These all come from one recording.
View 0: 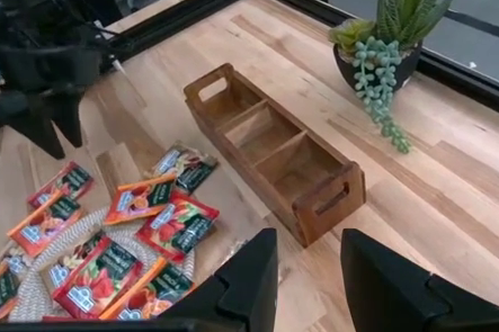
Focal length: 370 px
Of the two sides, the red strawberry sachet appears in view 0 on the left.
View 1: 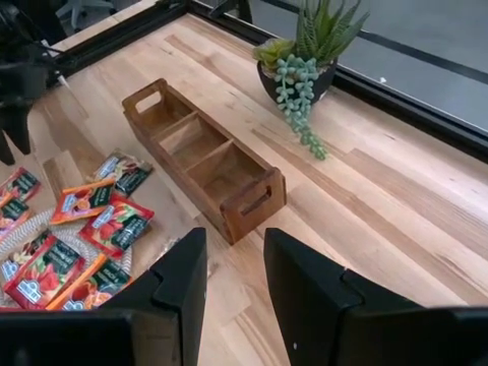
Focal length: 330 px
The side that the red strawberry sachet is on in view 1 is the left.
